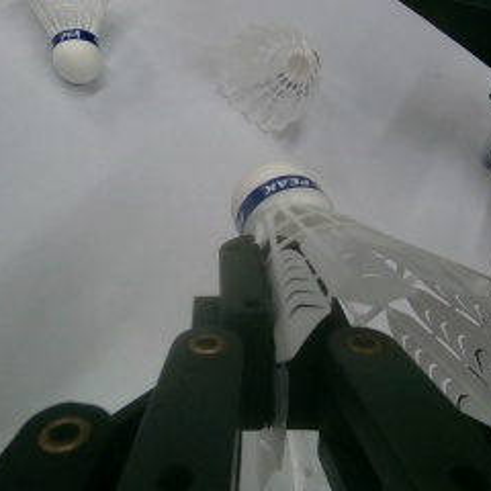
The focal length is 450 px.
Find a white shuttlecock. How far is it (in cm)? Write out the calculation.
Location: (281, 70)
Edge pixels: (233, 44), (307, 102)
Span in pixels = √((307 - 233)² + (102 - 44)²) = 94 px
Actual span ≈ 6.9 cm
Distance = focal length · actual span / span in pixels = 450 · 6.9 / 94 = 33.0 cm
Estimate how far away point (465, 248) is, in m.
0.300
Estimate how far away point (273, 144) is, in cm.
28.6
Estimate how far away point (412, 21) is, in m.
0.440
